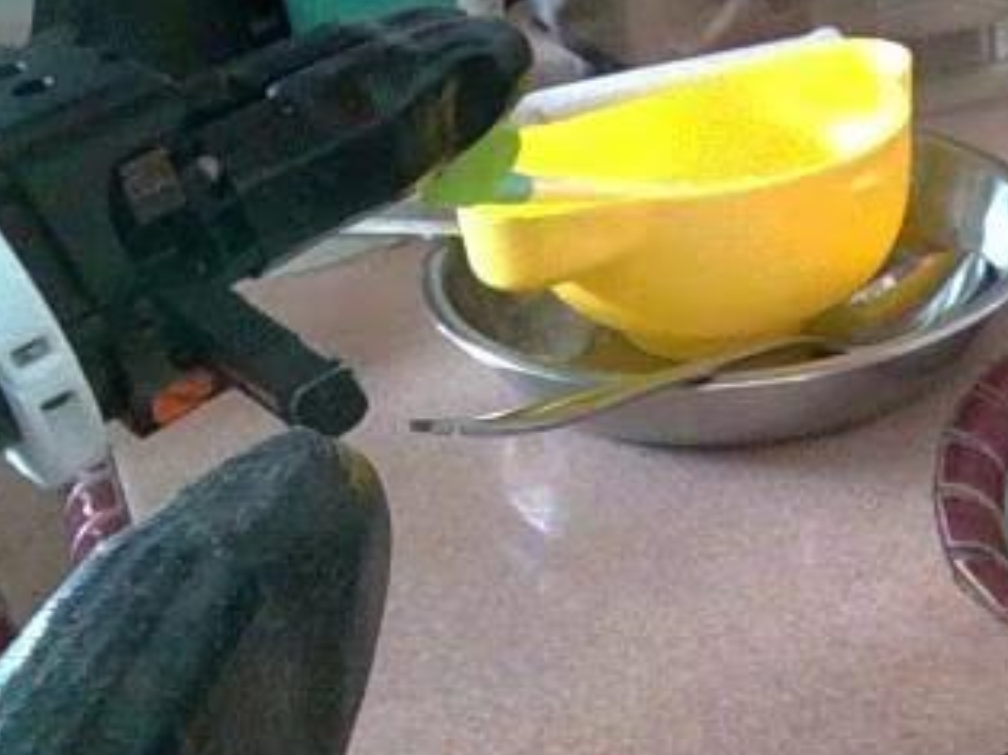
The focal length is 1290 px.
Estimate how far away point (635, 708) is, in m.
0.240
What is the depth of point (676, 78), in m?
0.364
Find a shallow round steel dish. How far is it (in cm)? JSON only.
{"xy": [971, 206], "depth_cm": 34.0}
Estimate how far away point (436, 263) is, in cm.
33.9
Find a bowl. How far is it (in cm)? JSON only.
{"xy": [731, 254], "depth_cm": 29.0}
